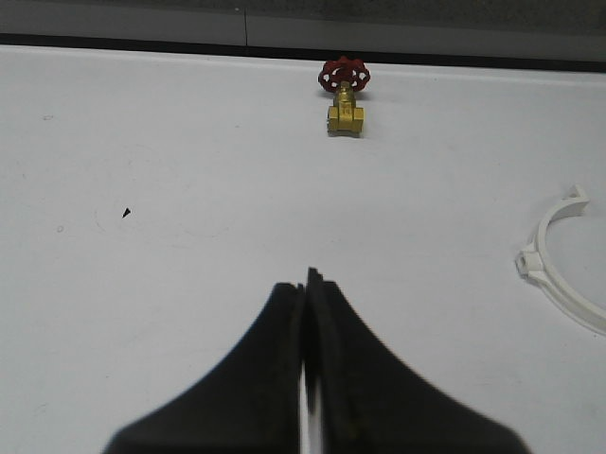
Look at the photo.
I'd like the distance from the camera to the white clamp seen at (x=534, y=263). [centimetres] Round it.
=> about 36 cm
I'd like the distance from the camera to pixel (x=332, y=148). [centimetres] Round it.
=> about 45 cm
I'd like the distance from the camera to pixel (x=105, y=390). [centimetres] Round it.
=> about 30 cm
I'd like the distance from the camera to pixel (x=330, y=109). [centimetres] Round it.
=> about 45 cm
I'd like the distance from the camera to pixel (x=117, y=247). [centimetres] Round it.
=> about 37 cm
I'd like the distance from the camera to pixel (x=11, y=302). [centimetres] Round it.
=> about 34 cm
